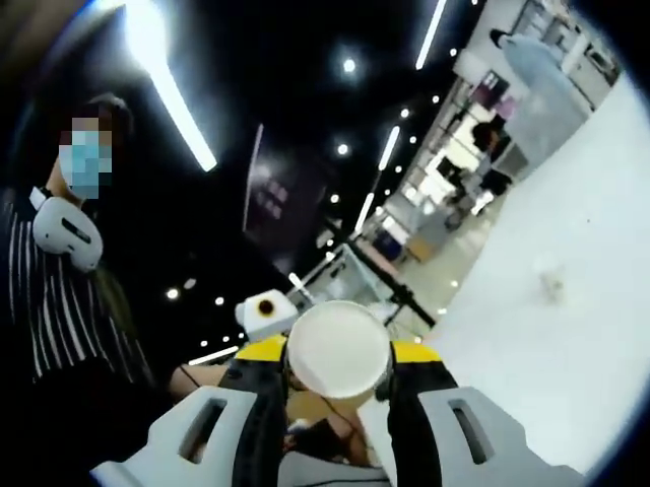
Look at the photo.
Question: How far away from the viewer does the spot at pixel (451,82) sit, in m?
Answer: 3.498 meters

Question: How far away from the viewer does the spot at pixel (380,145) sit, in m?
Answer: 4.090 meters

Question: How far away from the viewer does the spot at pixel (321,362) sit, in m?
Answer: 0.088 meters

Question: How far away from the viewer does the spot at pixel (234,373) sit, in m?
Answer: 0.066 meters

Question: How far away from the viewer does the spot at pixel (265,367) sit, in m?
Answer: 0.075 meters

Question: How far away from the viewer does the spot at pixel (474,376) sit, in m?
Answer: 0.281 meters

